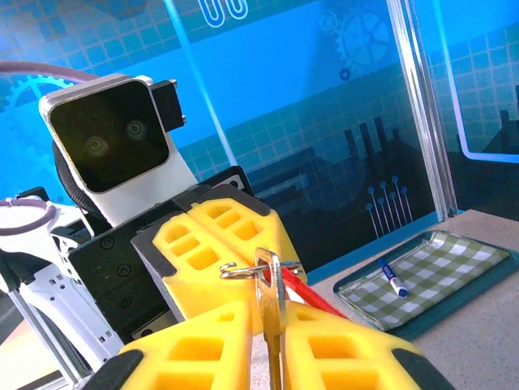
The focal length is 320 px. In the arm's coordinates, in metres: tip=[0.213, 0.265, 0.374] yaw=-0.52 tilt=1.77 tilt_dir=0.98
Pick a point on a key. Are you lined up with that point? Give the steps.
Key: pixel (269, 292)
Where the gripper would land if lowered straight down: (265, 316)
Offset right in the image ≈ 0.006 m
Offset up in the image ≈ -0.012 m, ignoring height (the point only appears above the landing spot because of the viewpoint)
Image right, in the arm's axes = (cos(yaw), sin(yaw)) = (cos(-0.52), sin(-0.52)) = (0.868, -0.497)
Image up, in the arm's axes = (-sin(yaw), cos(yaw)) = (0.497, 0.868)
Move = offset right * image right + offset up * image up = 0.006 * (0.868, -0.497) + (-0.012) * (0.497, 0.868) = (-0.001, -0.013) m
New position = tip + move = (0.213, 0.265) + (-0.001, -0.013) = (0.212, 0.252) m
Distance to move = sqrt((-0.001)^2 + (-0.013)^2) = 0.013 m
Lined up (within 0.02 m)? 0.013 < 0.02, so yes
